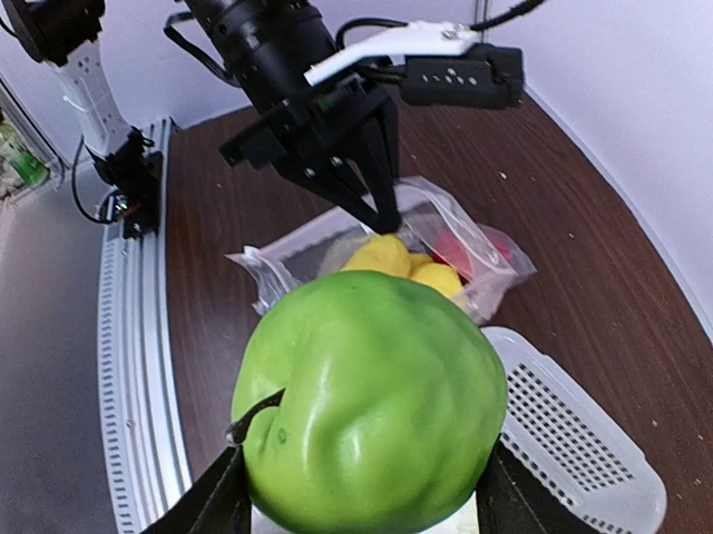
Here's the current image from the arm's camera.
1. Which is at less depth: pixel [386, 485] or pixel [207, 278]?
pixel [386, 485]
2. Which is closer: pixel [488, 480], pixel [448, 104]?
pixel [488, 480]
3. What's the distance to pixel [382, 445] from the camera position in cm?
6.8 cm
4. Distance of pixel [207, 278] relative to pixel [382, 445] in cm?
47.5 cm
5. Check which of pixel [207, 97] and pixel [611, 496] is farther from the camera.
pixel [207, 97]
6. How far is it from pixel [488, 480] over to pixel [448, 104] in cm?
14.1 cm
